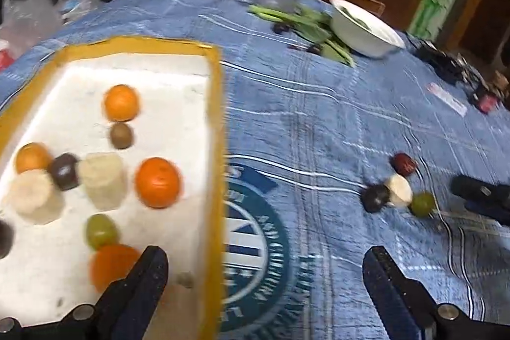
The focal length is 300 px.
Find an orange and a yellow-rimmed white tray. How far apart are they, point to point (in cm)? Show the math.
Orange: pixel (157, 181), depth: about 19.2 cm
Yellow-rimmed white tray: pixel (42, 279), depth: about 14.5 cm
Gap in the image plane: about 9.5 cm
Depth gap = 19.2 - 14.5 = 4.7 cm
Distance = sqrt(gap in the image plane^2 + depth gap^2) = sqrt(9.5^2 + 4.7^2) = 10.6 cm
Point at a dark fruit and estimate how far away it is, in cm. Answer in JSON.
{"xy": [61, 168], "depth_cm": 18.4}
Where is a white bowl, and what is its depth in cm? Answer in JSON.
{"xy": [374, 40], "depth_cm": 43.3}
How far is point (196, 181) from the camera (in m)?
0.23
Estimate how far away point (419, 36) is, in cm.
122.9
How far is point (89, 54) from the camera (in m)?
0.28
